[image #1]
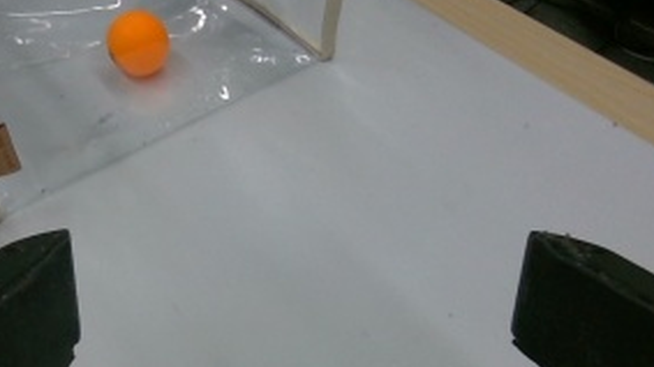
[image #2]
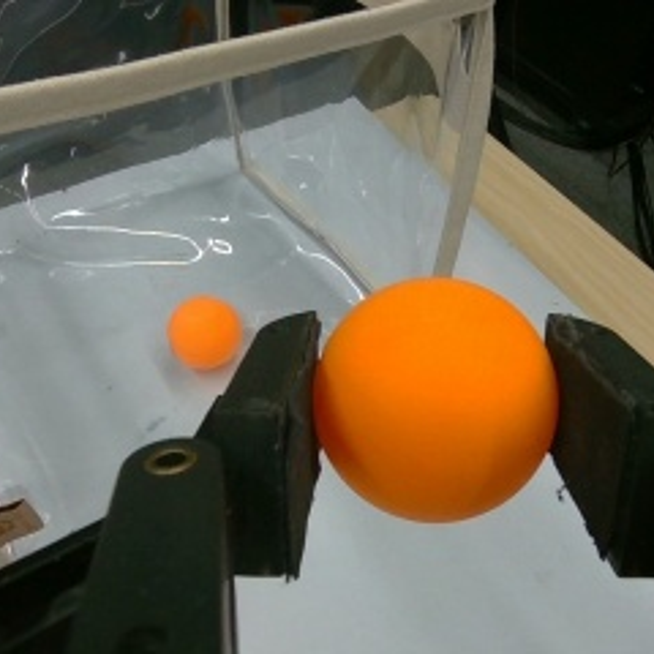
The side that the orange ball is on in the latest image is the left.
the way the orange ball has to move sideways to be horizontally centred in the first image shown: right.
